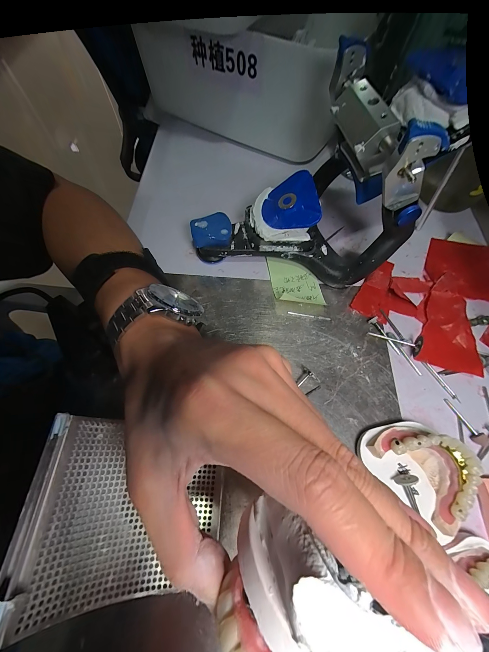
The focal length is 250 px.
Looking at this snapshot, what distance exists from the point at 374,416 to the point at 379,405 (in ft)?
0.04

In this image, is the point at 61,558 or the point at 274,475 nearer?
the point at 274,475

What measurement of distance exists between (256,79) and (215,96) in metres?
0.08

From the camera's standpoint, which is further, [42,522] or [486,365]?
[486,365]

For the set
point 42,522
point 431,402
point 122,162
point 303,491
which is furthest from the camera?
point 122,162

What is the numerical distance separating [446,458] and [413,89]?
26.5 cm

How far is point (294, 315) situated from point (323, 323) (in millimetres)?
30

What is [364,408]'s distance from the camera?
216 mm

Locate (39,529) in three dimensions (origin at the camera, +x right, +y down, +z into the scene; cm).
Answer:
(-10.6, 10.6, 12.8)

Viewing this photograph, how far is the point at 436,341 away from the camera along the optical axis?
24.4 cm

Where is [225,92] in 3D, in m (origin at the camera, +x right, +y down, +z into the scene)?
(-0.024, -0.305, 0.322)

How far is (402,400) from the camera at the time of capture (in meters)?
0.22

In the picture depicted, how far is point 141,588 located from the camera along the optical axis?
15.1 centimetres

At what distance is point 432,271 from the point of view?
27.9 centimetres

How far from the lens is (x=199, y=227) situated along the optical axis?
0.803 feet

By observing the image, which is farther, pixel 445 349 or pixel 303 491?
pixel 445 349

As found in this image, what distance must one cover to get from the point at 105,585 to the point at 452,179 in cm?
49.4

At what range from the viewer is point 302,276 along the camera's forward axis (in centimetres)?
27.1

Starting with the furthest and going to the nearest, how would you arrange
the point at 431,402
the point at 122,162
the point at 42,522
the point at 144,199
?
1. the point at 122,162
2. the point at 144,199
3. the point at 431,402
4. the point at 42,522

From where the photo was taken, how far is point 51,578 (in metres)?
0.13

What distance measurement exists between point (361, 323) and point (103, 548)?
264 mm

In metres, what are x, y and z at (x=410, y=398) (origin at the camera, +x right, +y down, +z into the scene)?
(0.149, 0.065, 0.222)

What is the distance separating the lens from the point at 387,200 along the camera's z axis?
0.18 meters
